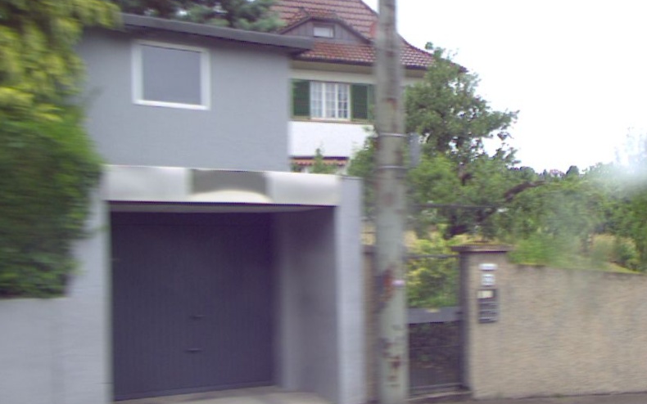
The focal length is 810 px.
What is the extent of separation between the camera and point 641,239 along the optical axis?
15.4 meters

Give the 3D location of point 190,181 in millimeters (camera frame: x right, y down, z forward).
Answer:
(-1441, -208, 8875)

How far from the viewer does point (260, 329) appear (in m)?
10.7

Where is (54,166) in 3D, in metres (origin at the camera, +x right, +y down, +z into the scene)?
(-2.65, -0.32, 8.08)

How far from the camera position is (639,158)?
15.4 metres

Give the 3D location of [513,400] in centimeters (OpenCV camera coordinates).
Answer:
(247, 247, 1021)

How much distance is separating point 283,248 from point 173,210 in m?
1.49

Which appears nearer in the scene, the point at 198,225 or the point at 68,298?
the point at 68,298

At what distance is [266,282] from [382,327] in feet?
6.03

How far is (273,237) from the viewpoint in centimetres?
1067

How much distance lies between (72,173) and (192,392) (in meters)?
3.08

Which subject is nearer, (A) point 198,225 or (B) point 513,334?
(A) point 198,225

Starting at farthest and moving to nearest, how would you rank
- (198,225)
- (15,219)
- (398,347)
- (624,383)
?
(624,383) → (198,225) → (398,347) → (15,219)

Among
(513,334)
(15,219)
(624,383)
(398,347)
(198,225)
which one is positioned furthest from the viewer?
(624,383)

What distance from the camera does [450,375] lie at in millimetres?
10695

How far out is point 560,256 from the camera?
12267 millimetres

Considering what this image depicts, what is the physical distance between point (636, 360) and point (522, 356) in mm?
2476

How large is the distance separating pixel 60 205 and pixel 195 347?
9.49ft

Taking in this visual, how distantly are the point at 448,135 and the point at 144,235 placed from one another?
22.1 m

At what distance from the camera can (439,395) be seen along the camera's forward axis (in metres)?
10.3

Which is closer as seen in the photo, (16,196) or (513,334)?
(16,196)

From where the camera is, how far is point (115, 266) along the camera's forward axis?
9.74 m

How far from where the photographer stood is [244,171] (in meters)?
9.14
